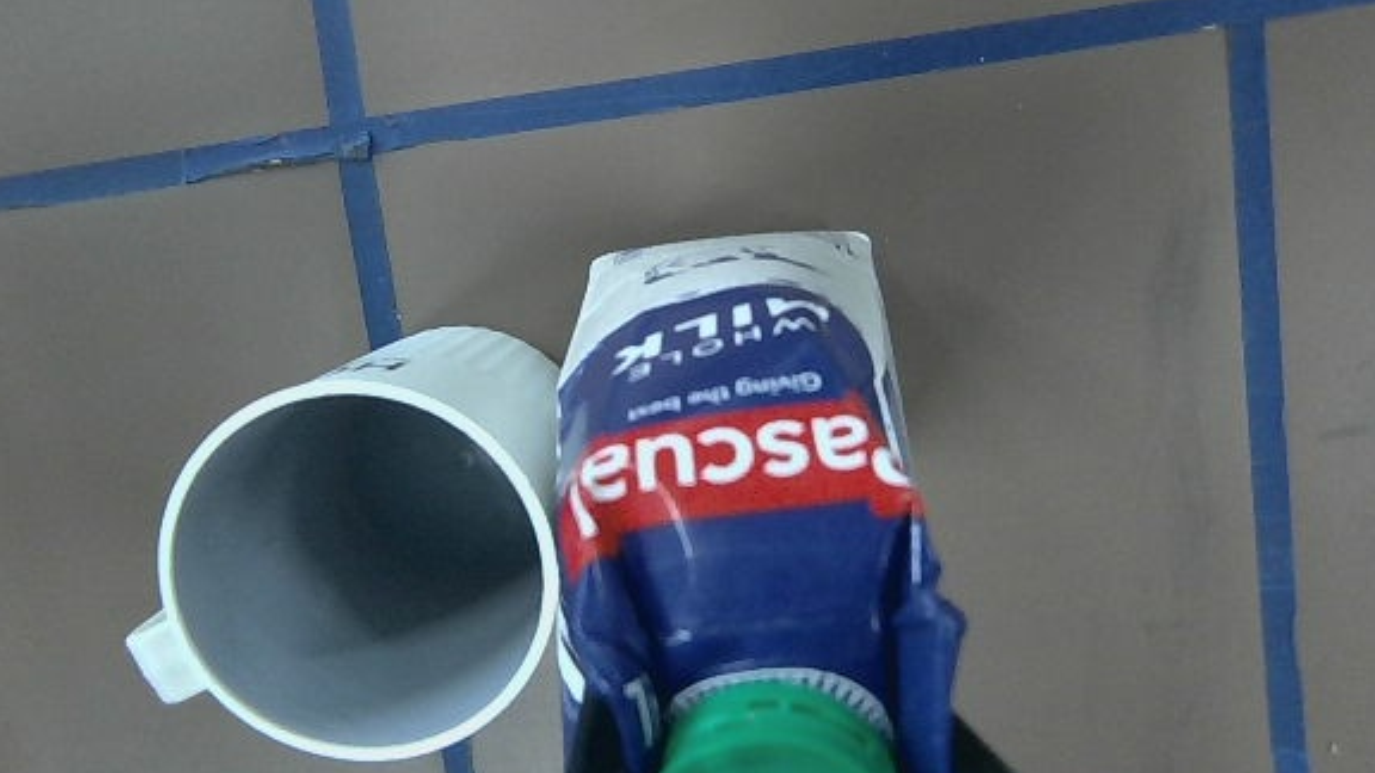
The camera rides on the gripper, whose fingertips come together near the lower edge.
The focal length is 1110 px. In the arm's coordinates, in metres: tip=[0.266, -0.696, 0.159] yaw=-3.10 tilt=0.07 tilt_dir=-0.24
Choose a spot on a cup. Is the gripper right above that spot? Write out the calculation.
Cup: at (356, 549)
Where the gripper would land: (764, 740)
Gap right in the image ≈ -0.113 m
Gap up in the image ≈ -0.012 m (measured parallel to the ground, though from here the point appears above the landing spot)
Image right, in the arm's axes = (cos(yaw), sin(yaw)) = (cos(-3.10), sin(-3.10)) = (-0.999, -0.042)
Image up, in the arm's axes = (-sin(yaw), cos(yaw)) = (0.042, -0.999)
Move = gap right * image right + gap up * image up = -0.113 * (-0.999, -0.042) + (-0.012) * (0.042, -0.999) = (0.112, 0.017) m
Target = tip + move = (0.266, -0.696) + (0.112, 0.017) = (0.378, -0.679) m
Length of the move = sqrt(0.112^2 + 0.017^2) = 0.113 m
Lined up (within 0.02 m)? 0.113 >= 0.02, so no
